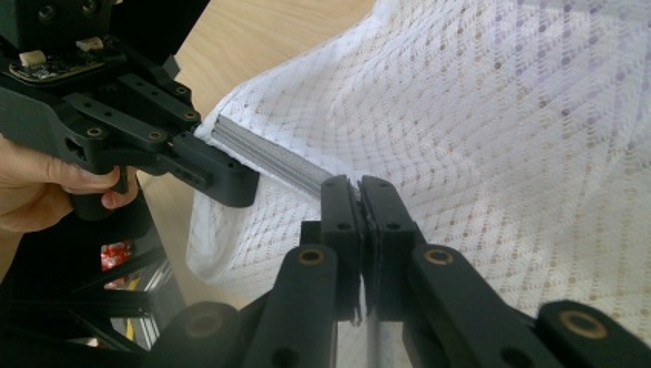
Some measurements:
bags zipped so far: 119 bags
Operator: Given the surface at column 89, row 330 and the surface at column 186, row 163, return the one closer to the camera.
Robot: The surface at column 186, row 163 is nearer the lens.
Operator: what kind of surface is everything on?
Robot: it looks like a light wood-toned tabletop.
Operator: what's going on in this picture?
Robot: two black grippers, one of them held by a hand, are at a white mesh fabric item with a grey zipper-like strip along its edge.
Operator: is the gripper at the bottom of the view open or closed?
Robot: closed, or very nearly
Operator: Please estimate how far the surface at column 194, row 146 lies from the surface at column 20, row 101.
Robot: The distance is about 2.3 inches.
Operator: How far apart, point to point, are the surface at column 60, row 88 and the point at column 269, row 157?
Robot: They're about 3.2 inches apart.
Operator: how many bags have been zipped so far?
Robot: 119 bags
